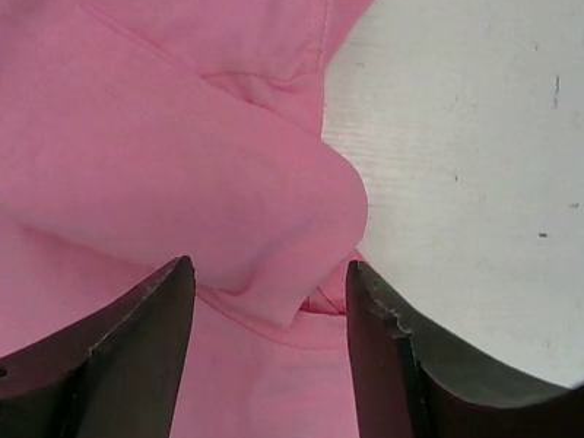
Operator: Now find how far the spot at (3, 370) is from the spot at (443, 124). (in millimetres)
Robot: 227
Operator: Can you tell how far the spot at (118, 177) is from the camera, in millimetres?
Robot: 240
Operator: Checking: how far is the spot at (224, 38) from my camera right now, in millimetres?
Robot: 253
